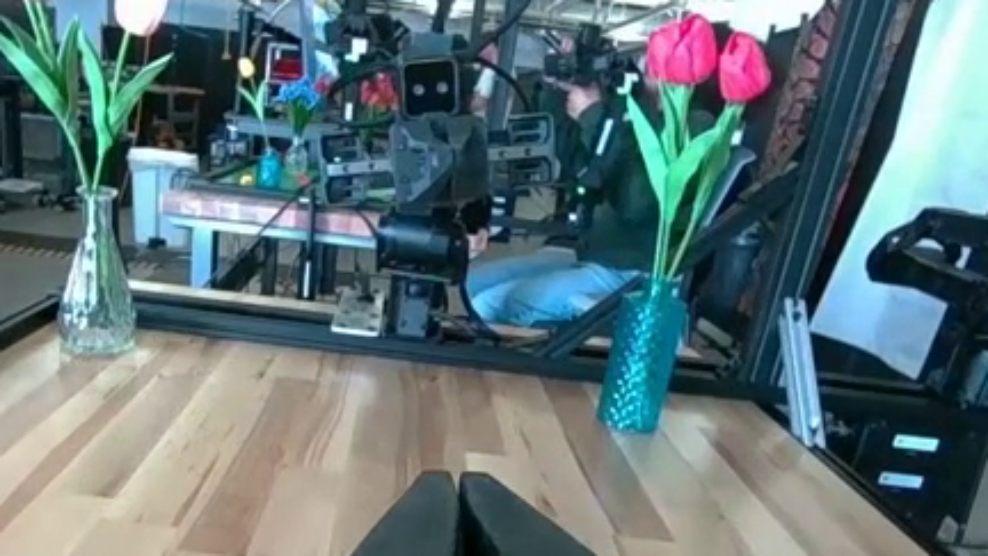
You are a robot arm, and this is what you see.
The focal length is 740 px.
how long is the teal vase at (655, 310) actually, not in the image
13.3 centimeters
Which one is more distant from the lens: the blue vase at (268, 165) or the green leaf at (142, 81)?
the blue vase
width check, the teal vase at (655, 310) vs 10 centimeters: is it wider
no
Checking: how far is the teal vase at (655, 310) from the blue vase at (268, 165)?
164.9 centimeters
